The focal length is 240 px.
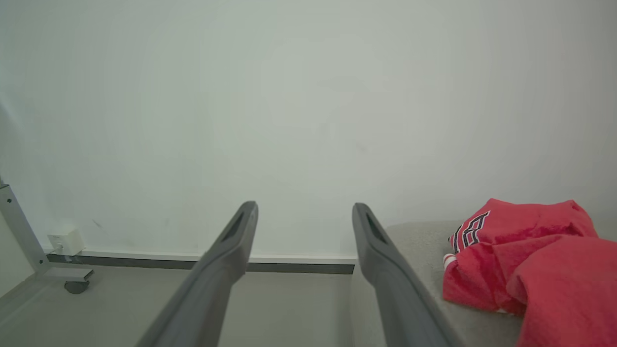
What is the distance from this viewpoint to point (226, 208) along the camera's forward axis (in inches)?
29.26

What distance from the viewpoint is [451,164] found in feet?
2.12

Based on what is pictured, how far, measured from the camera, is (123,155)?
0.71 m

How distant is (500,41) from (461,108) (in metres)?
0.16

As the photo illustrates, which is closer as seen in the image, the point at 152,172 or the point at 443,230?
the point at 443,230

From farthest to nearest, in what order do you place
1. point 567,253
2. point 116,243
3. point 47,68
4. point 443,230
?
point 116,243 > point 47,68 > point 443,230 > point 567,253

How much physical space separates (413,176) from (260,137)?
1.418 ft

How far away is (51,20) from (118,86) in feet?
0.75

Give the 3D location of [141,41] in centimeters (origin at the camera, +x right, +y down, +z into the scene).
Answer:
(-41.4, -32.8, 60.7)

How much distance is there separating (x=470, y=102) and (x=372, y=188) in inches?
12.52

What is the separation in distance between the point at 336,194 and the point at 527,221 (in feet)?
1.53

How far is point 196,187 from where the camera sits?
0.73 m

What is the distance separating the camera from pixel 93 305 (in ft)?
2.26

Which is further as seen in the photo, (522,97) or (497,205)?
(522,97)

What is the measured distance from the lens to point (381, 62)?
581mm

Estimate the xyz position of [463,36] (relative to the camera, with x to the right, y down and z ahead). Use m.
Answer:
(0.346, -0.306, 0.550)

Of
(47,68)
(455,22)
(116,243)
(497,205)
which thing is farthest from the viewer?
(116,243)

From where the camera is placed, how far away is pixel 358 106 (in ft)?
2.03

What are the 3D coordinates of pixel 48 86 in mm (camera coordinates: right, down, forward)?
(-735, -248, 659)

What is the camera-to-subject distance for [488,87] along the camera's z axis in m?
0.58

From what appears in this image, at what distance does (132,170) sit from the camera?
2.378 ft

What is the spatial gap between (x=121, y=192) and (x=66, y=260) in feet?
1.29

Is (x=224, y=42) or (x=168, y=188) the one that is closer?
(x=224, y=42)
